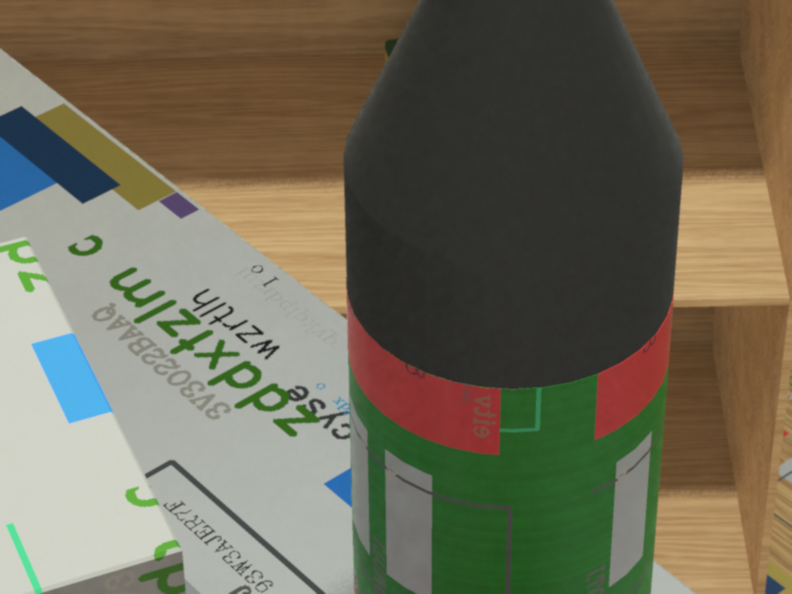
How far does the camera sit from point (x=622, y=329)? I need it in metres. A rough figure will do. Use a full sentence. The image puts point (x=622, y=329) at a depth of 0.60 m.
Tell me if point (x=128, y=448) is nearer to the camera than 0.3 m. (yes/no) No.
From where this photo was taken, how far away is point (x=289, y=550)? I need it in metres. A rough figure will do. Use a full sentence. The estimated depth of point (x=289, y=550) from the camera is 0.77 m.
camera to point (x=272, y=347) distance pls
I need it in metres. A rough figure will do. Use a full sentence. In this image, the depth of point (x=272, y=347) is roughly 0.84 m.
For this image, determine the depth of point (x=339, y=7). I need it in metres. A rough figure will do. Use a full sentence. The z-distance from the camera to point (x=339, y=7) is 1.92 m.
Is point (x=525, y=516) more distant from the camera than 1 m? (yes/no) No.
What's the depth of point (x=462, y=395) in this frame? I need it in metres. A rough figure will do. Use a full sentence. Point (x=462, y=395) lies at roughly 0.61 m from the camera.
